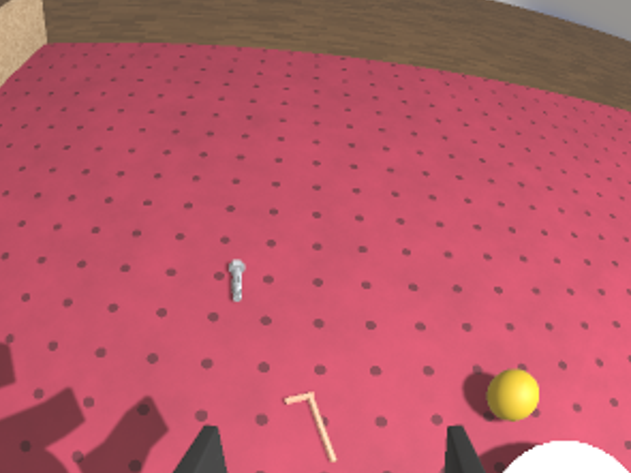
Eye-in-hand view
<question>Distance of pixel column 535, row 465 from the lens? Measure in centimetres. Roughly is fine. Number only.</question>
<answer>30</answer>
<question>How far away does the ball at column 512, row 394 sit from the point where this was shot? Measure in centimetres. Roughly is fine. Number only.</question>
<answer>32</answer>
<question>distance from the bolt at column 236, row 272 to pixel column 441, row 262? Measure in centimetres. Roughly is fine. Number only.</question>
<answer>20</answer>
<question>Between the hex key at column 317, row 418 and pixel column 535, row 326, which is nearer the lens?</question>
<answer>hex key at column 317, row 418</answer>
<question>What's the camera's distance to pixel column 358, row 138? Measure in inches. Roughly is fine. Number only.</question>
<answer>24</answer>
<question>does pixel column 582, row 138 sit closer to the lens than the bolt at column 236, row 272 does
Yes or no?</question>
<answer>No.</answer>
